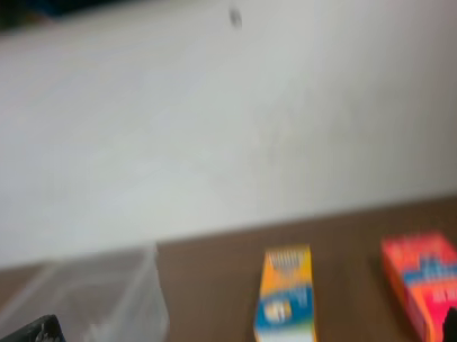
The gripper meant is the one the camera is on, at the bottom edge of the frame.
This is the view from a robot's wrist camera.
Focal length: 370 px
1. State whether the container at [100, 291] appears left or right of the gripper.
Left, as far as I can tell.
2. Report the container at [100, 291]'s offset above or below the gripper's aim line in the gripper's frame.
It's 21.1 centimetres down in the gripper's frame.
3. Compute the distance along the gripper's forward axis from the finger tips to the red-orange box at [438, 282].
Still 21.5 centimetres.
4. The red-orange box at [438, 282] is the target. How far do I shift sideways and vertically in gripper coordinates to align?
Move 19.1 centimetres right and 14.6 centimetres down.
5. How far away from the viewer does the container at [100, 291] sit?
Depth: 44.0 centimetres.
